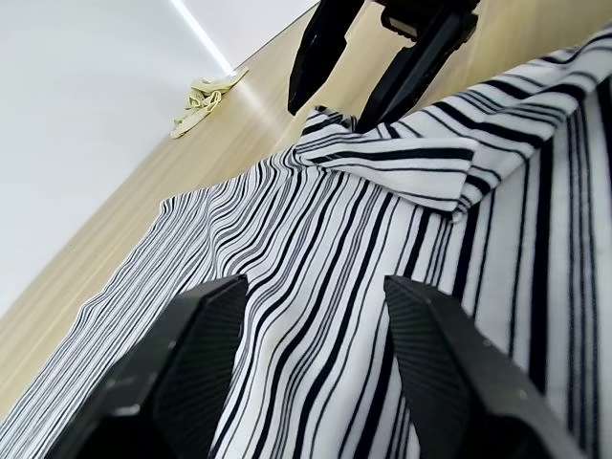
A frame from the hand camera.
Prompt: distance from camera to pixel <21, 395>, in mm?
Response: 295 millimetres

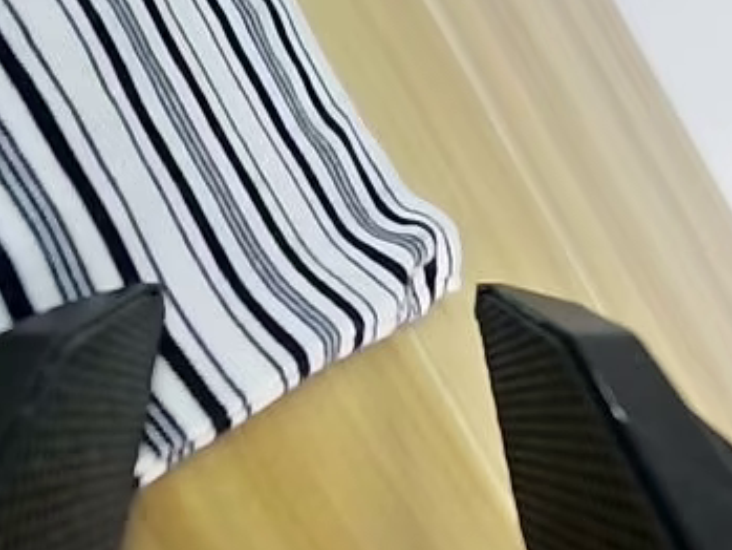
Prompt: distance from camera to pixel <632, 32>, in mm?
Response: 547 millimetres

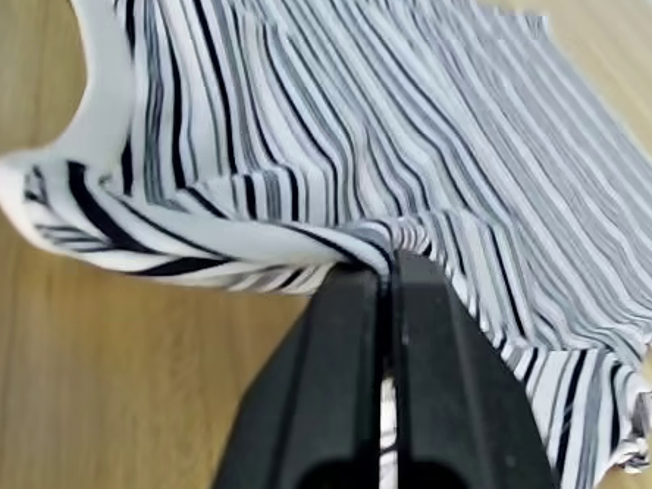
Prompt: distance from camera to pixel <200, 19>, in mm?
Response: 251 millimetres

